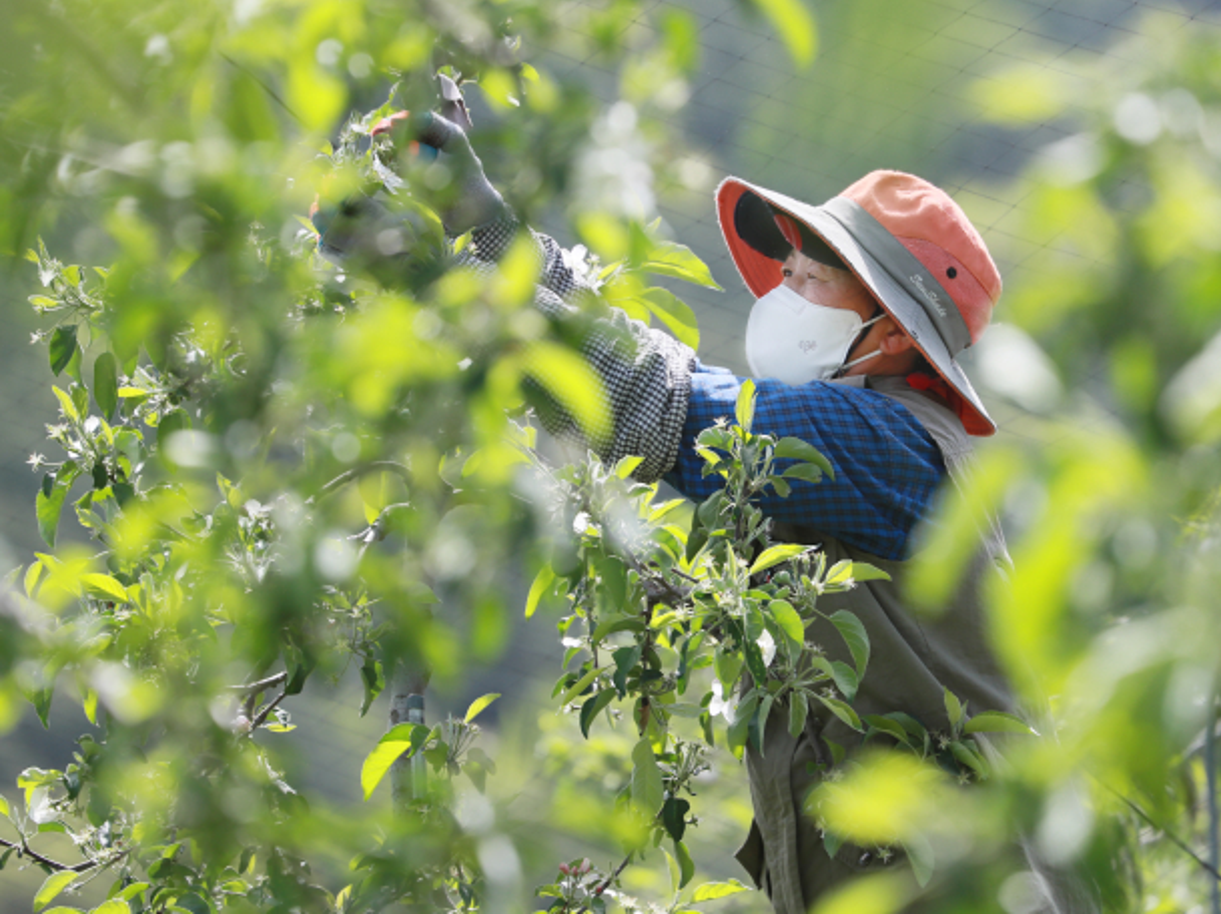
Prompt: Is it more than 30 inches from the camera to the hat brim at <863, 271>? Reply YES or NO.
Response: YES.

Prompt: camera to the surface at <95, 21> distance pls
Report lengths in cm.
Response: 108.9

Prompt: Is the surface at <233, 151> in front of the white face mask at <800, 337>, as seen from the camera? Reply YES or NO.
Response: YES.

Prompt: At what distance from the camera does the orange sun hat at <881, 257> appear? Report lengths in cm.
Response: 187.7

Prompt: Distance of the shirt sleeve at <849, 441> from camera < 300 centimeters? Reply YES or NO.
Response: YES.

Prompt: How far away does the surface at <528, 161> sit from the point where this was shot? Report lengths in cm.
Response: 113.7

